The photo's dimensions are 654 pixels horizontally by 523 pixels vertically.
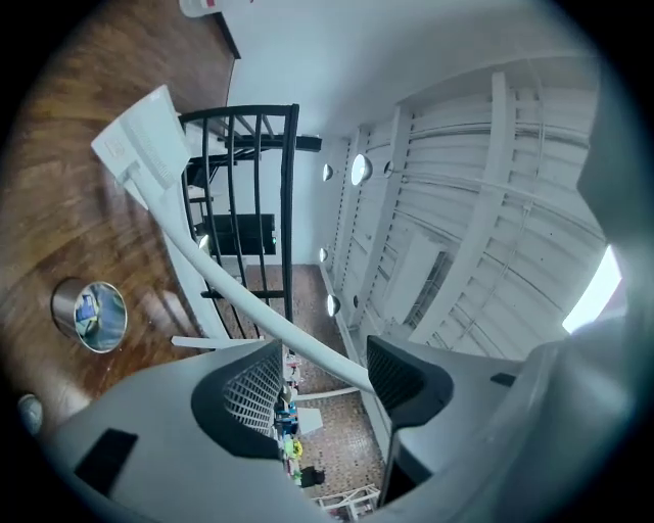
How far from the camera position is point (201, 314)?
4.030 feet

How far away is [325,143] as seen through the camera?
4.523m

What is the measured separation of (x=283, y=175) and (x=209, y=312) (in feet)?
4.855

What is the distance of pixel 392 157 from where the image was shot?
2354mm

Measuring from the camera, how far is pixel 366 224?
4029 mm

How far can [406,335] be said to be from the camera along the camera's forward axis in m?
2.528

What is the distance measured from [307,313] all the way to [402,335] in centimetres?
294.4

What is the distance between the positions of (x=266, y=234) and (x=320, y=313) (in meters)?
3.560

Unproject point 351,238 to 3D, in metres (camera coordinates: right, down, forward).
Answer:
(0.830, -0.651, 5.010)

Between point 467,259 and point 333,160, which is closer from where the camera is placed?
point 467,259

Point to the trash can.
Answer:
[93,314]

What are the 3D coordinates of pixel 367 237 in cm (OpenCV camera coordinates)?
(110.7, -55.3, 400.4)

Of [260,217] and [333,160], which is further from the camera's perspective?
[333,160]

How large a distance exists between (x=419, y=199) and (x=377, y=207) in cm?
129.7

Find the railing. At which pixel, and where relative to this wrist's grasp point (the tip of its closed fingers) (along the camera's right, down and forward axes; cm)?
(287, 184), offset (-25.9, -54.0, 83.0)

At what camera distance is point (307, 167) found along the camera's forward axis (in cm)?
482.8

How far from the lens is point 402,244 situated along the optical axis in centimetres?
234.0

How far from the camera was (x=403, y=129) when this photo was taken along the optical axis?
2.096 m

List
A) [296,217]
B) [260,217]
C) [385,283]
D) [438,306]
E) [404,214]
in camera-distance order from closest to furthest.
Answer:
[260,217] → [438,306] → [404,214] → [385,283] → [296,217]
